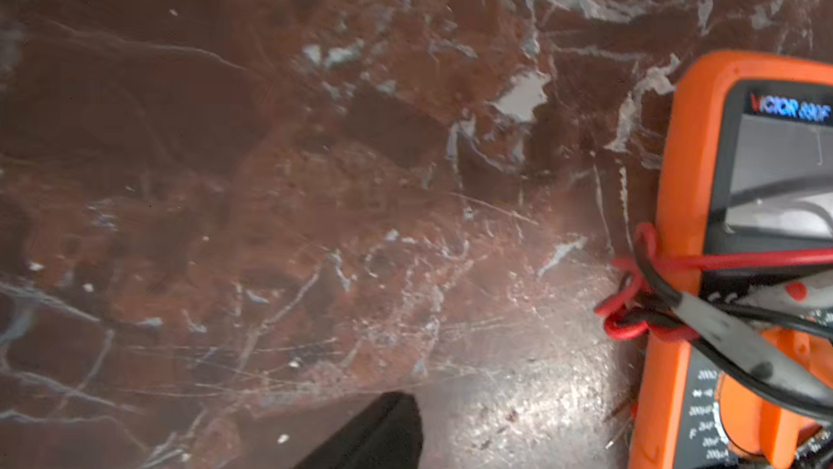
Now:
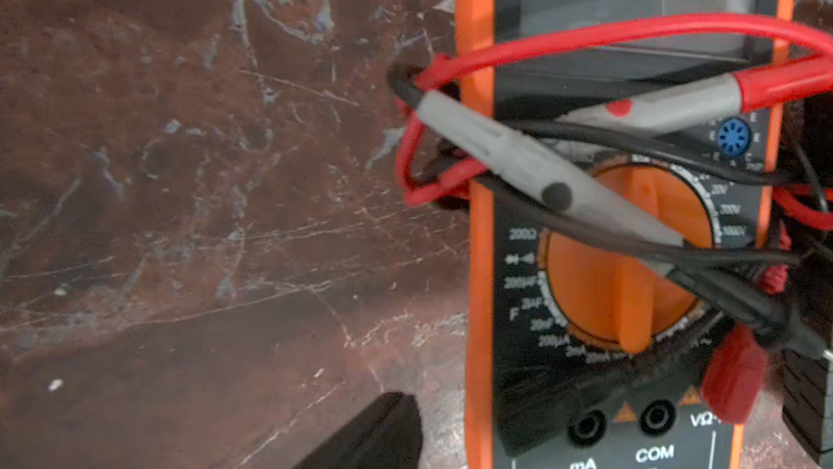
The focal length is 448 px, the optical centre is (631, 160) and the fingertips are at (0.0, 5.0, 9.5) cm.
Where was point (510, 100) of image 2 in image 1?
[711, 278]
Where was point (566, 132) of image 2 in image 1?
[762, 314]
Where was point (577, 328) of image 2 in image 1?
[736, 445]
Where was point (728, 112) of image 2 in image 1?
out of view
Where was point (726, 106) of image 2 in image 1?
out of view
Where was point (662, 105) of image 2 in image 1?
[827, 291]
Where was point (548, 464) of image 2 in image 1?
out of view
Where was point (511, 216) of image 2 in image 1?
[702, 364]
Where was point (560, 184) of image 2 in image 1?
[765, 362]
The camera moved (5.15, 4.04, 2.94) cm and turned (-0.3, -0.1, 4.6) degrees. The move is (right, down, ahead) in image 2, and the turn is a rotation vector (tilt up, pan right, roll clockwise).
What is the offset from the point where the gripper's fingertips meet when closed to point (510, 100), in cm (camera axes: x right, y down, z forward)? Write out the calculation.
Match in image 1: (711, 278)
Lens distortion: small
With the camera's turn undone = (711, 278) rotated by (0.3, 0.1, -4.6) degrees = (721, 269)
Shift in x = 721 - 510 = 211 px
Pixels from centre = 721 - 631 = 90 px
Depth = (focal length × move right - pixels from centre × move ahead) / shift = (448 × 5.15 - 90 × 2.94) / 211 = (2307.2 - 264.6) / 211 = 2042.6 / 211 = 9.7 cm
Right of the camera = (x - centre x) × depth / focal length = (510 - 631) × 9.7 / 448 = -2.6 cm
Down from the camera = (y - centre y) × depth / focal length = (100 - 160) × 9.7 / 448 = -1.3 cm
Offset = (right, down, depth) - fingertips = (-2.6, -1.3, 9.7) - (0.0, 5.0, 9.5) = (-2.6, -6.3, 0.2) cm
Is that point where the fingertips would close? no
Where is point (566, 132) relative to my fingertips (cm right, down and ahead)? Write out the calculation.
Match in image 1: (762, 314)
Lens distortion: small
With the camera's turn undone = (762, 314) rotated by (0.3, 0.1, -4.6) degrees = (774, 300)
Shift in x = 774 - 566 = 208 px
Pixels from centre = 774 - 631 = 143 px
Depth = (focal length × move right - pixels from centre × move ahead) / shift = (448 × 5.15 - 143 × 2.94) / 208 = (2307.2 - 420.42) / 208 = 1886.78 / 208 = 9.1 cm
Right of the camera = (x - centre x) × depth / focal length = (566 - 631) × 9.1 / 448 = -1.3 cm
Down from the camera = (y - centre y) × depth / focal length = (132 - 160) × 9.1 / 448 = -0.6 cm
Offset = (right, down, depth) - fingertips = (-1.3, -0.6, 9.1) - (0.0, 5.0, 9.5) = (-1.3, -5.6, -0.4) cm
Is that point where the fingertips would close? no
